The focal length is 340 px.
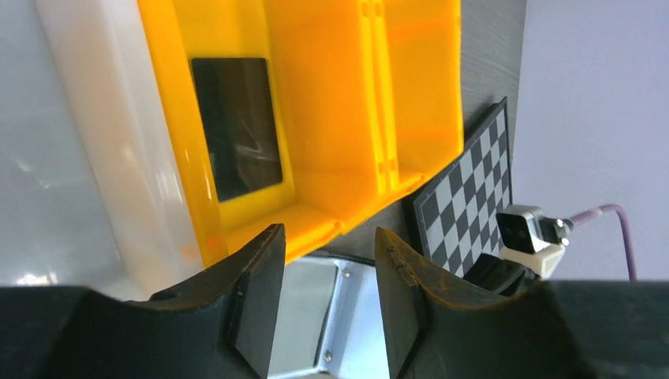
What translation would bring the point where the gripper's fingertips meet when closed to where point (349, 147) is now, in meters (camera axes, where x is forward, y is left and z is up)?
(0.065, -0.012, 0.045)

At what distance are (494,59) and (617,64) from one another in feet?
0.743

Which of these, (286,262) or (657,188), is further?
(657,188)

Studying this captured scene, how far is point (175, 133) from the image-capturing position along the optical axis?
0.384 ft

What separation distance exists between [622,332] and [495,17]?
0.619m

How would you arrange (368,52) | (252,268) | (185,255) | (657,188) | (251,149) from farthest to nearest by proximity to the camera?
1. (657,188)
2. (251,149)
3. (368,52)
4. (185,255)
5. (252,268)

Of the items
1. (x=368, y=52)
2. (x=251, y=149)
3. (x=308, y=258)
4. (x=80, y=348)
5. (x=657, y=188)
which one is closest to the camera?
(x=80, y=348)

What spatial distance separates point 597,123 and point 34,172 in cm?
75.9

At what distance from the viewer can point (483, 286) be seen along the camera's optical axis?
30.1cm

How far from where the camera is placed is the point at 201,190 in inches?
4.93

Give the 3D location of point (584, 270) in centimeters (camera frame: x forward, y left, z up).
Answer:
(63.1, -46.9, -15.0)

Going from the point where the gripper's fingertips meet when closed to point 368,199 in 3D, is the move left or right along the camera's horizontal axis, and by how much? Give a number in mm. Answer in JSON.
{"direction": "right", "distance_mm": 24}

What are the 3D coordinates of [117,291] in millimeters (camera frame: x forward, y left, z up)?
(176, 113, -53)

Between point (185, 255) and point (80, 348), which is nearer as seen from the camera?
point (80, 348)

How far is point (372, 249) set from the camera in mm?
349

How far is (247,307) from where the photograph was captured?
0.084 meters

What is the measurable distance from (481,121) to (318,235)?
0.364m

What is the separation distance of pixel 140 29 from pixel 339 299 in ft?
0.789

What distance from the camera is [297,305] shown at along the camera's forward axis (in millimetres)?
268

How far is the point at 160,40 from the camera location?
0.361ft

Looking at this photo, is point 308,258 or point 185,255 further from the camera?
point 308,258

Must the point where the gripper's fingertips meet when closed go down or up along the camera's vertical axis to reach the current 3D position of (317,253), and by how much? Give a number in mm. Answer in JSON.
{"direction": "down", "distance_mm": 33}

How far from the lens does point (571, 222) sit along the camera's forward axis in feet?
1.000

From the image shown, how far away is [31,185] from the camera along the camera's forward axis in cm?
14.8

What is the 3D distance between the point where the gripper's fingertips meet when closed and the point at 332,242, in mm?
157

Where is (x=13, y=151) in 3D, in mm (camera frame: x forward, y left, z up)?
(143, 136, 17)

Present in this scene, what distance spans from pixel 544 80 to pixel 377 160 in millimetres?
614
